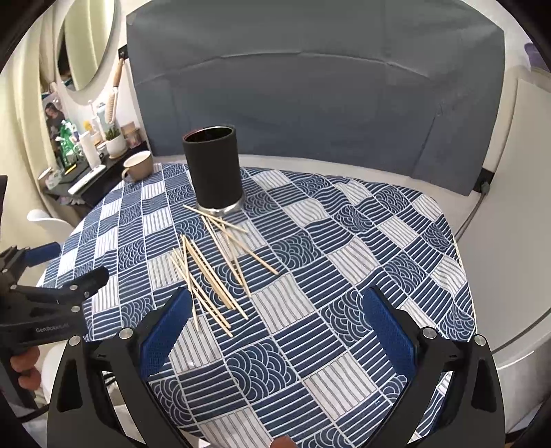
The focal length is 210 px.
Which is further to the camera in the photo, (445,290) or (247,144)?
(247,144)

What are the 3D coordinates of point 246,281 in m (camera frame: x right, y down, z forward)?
(-0.044, 0.081, 0.325)

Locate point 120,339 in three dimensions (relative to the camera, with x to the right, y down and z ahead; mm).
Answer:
(-61, 44, 59)

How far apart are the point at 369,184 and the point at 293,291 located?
341 millimetres

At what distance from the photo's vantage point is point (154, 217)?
0.443 meters

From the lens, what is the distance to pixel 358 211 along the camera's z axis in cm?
43.8

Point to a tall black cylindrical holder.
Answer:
[213, 167]

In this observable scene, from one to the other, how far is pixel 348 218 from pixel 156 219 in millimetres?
422

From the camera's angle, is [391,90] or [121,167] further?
[121,167]

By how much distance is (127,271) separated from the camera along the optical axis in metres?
0.333

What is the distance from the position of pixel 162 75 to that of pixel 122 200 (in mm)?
413

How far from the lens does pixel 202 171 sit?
37.1 cm

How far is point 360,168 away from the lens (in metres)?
0.559

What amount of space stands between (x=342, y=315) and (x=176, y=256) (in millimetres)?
298

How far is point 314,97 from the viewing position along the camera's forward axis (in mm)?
454

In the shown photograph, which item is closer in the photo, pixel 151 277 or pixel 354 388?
pixel 354 388

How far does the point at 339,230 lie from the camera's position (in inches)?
15.65

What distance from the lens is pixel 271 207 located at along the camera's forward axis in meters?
0.451

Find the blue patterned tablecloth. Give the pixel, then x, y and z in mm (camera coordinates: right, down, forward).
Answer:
(344, 268), at (115, 65, 335)

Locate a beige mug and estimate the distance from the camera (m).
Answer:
(137,166), 0.528 m
